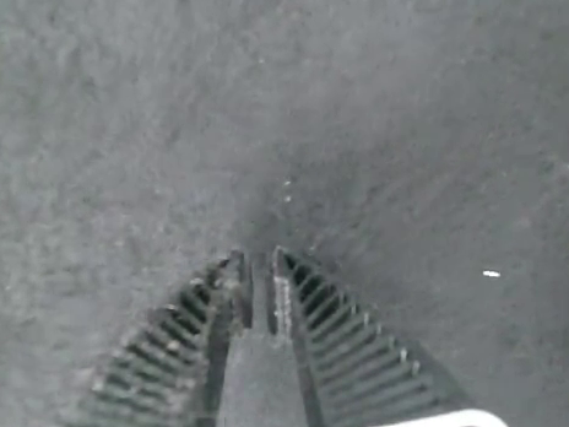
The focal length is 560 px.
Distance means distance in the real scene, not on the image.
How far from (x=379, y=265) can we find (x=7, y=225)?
83mm

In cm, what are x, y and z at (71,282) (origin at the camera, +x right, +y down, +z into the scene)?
(-4.8, 1.6, 12.8)

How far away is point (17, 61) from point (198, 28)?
0.123 ft

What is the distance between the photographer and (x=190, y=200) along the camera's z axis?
0.124 metres

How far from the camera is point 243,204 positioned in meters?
0.124

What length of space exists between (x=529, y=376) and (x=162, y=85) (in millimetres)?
112

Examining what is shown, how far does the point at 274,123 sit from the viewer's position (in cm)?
12.0

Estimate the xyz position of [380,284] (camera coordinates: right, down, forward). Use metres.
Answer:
(0.023, 0.017, 0.131)

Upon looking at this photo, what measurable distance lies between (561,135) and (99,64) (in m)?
0.101

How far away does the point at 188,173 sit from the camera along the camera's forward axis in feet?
0.400

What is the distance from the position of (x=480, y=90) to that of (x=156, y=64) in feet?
0.228

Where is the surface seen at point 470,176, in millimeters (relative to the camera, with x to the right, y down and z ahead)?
(42, -8, 125)

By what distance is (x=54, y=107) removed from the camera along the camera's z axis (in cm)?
11.7

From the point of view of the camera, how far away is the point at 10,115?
0.117m

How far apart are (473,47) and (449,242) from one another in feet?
0.144

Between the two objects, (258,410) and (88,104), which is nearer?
(88,104)

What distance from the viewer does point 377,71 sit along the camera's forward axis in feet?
0.386

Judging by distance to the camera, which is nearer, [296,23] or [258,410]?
[296,23]

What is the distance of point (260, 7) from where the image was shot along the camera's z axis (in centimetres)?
11.3

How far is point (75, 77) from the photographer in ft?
0.380
